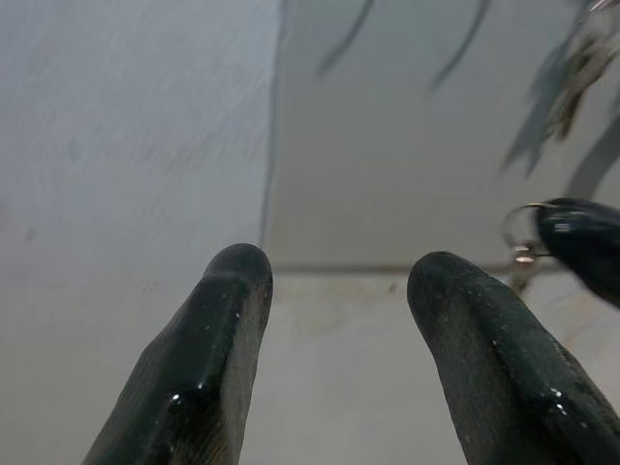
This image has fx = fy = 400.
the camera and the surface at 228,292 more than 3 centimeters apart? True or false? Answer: true
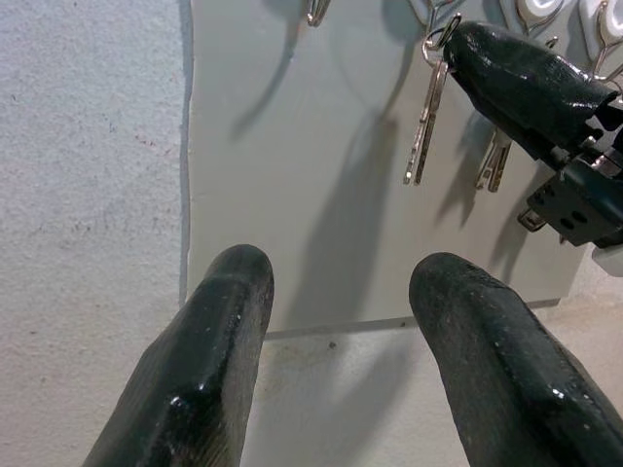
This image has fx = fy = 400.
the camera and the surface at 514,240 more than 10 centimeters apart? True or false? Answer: true
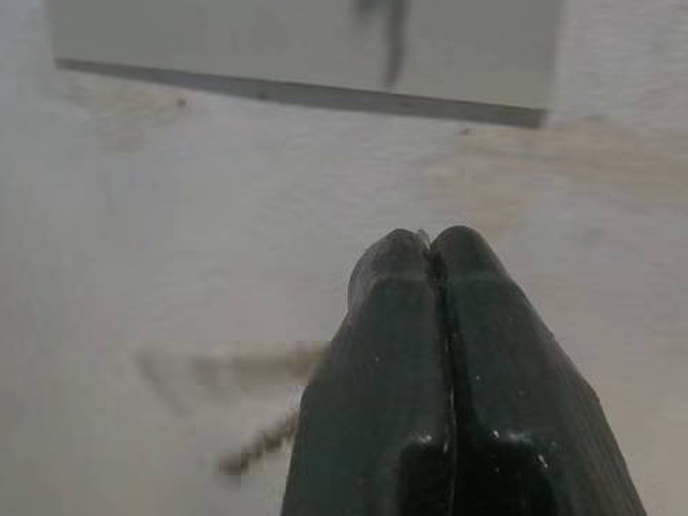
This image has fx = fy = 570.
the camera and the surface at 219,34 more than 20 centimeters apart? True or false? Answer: true
